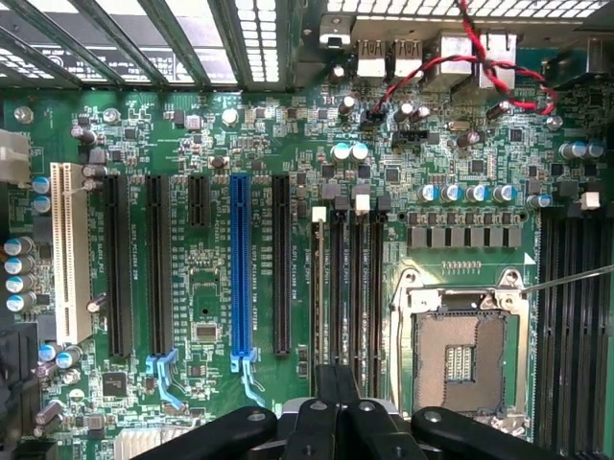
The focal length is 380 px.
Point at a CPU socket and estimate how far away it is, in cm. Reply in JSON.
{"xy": [458, 359], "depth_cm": 20.5}
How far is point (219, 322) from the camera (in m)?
0.198
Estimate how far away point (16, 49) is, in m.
0.145
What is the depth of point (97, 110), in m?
0.187
